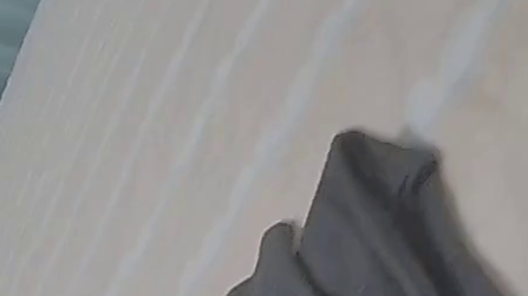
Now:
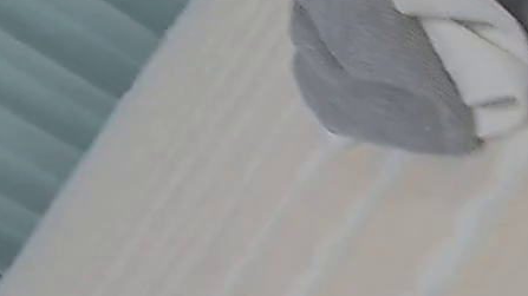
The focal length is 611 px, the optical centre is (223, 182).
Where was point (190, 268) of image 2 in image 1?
[116, 66]
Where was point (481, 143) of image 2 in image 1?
out of view
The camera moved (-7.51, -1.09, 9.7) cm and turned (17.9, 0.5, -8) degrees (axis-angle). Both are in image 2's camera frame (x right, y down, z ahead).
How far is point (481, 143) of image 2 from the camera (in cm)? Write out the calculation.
Same point in image 1: out of view, so can't triangulate
Estimated depth: about 26.2 cm
